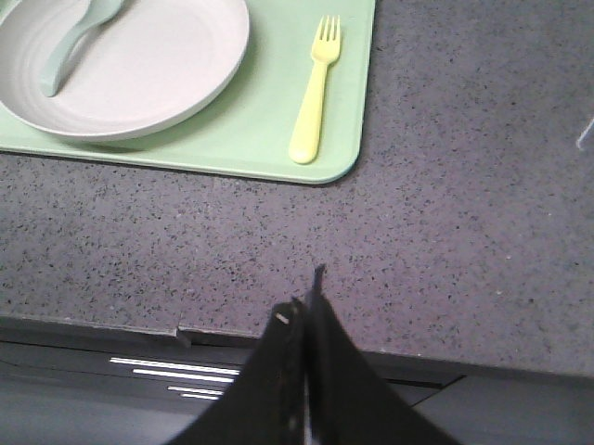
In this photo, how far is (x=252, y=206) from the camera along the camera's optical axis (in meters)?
0.347

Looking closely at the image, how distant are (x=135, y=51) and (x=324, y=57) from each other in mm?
173

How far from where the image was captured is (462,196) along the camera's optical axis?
1.124 ft

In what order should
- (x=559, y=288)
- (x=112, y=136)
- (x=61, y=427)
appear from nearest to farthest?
(x=559, y=288), (x=112, y=136), (x=61, y=427)

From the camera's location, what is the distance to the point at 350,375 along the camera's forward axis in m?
0.079

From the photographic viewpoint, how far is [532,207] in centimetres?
33.6

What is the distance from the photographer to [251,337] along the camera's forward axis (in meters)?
0.301

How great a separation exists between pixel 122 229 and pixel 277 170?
0.410 ft

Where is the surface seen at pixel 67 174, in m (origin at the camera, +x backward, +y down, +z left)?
(-0.368, -0.030, 0.181)

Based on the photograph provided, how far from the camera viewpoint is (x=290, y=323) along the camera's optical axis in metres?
0.099

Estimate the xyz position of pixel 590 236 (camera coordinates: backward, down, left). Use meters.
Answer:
(-0.323, 0.018, -0.208)

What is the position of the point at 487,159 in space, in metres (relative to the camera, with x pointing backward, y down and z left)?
(-0.357, -0.040, -0.150)

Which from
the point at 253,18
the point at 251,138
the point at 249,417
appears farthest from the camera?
the point at 253,18

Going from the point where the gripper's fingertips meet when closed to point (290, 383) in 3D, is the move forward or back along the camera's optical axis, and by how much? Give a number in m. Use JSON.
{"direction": "back", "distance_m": 0.039}

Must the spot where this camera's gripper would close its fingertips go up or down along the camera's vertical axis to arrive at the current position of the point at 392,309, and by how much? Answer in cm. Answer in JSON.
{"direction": "down", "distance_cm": 3.3}

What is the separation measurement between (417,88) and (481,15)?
112mm

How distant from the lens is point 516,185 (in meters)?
0.345

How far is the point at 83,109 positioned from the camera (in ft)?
1.280

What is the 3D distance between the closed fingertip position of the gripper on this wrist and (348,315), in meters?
0.194

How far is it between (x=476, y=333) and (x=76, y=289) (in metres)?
0.271

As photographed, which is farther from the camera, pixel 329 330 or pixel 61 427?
pixel 61 427

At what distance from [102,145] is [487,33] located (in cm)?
35.3

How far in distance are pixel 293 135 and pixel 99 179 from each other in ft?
0.518

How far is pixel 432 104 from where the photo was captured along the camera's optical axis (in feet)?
1.263

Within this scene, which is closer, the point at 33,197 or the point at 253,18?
the point at 33,197

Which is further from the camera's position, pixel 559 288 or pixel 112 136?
pixel 112 136

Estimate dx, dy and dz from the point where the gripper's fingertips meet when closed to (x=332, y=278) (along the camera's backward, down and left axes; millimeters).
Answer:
(-200, 14, -24)
